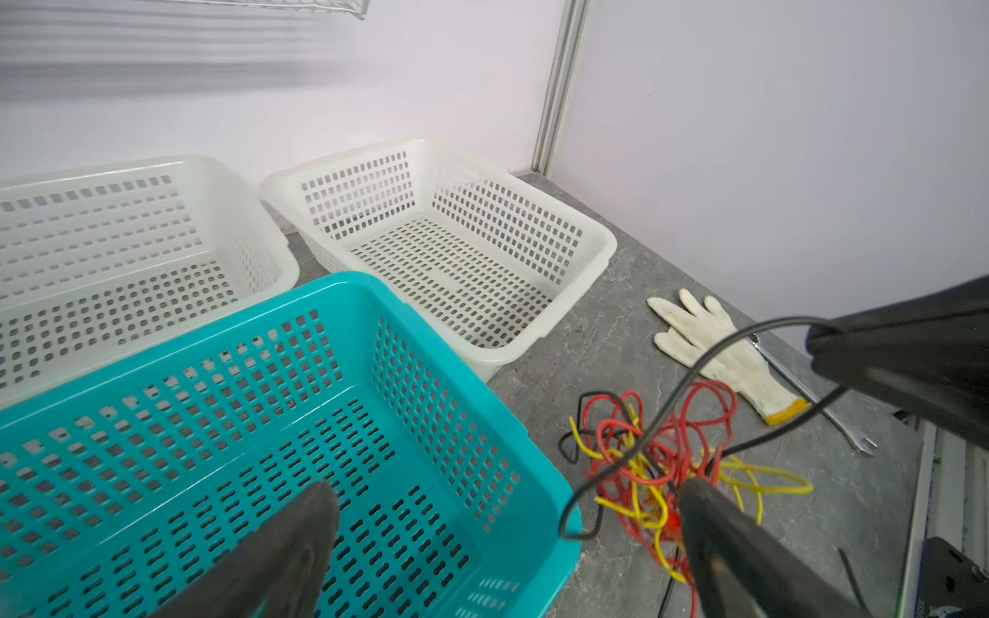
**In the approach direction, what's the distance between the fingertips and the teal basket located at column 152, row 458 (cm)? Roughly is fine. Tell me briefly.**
Looks like 11cm.

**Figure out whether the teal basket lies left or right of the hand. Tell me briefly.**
From what I can see, left.

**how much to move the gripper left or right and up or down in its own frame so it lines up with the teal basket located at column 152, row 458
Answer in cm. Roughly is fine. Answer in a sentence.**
It's 24cm left and 11cm down in the gripper's frame.

